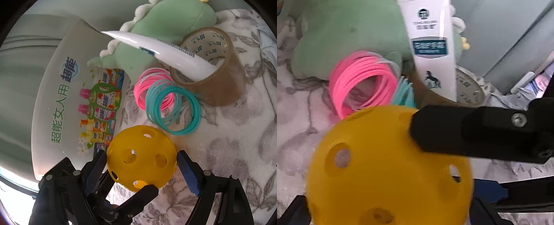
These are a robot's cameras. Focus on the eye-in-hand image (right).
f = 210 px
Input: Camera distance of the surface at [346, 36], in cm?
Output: The surface at [346, 36] sits about 18.8 centimeters away.
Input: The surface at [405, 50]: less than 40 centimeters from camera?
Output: yes
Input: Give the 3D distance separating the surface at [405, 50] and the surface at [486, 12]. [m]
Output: Best guess: 0.184 meters.
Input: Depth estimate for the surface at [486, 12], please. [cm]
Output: About 31.0 centimeters.
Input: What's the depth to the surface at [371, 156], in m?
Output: The surface at [371, 156] sits about 0.087 meters away.
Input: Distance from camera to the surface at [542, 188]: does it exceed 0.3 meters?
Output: no
